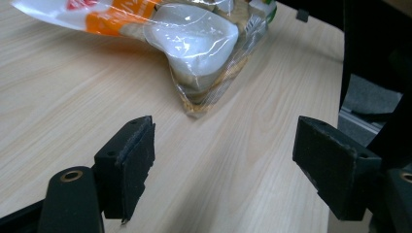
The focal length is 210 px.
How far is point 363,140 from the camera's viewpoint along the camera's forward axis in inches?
43.27

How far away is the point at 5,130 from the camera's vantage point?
0.487 ft

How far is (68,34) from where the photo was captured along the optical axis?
8.75 inches

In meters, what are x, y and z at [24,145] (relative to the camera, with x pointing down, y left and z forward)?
(0.020, 0.126, 0.145)

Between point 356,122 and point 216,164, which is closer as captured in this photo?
point 216,164

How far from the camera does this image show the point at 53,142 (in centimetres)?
15.1

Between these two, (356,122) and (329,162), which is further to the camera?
(356,122)

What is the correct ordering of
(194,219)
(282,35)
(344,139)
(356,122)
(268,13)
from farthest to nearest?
(356,122) → (282,35) → (268,13) → (194,219) → (344,139)

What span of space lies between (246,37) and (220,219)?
0.583 feet

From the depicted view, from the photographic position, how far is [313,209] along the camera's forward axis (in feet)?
0.527

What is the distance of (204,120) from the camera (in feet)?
0.626

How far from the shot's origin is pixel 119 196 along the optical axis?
6.7cm

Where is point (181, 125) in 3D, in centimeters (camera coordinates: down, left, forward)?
(0.8, 2.1, 18.2)

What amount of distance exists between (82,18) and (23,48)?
6.6cm

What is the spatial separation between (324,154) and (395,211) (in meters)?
0.029

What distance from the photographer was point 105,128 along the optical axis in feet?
0.543

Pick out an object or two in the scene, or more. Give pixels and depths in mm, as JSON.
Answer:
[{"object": "bag", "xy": [194, 39], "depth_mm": 197}]

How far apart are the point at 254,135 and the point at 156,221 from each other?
4.23 inches
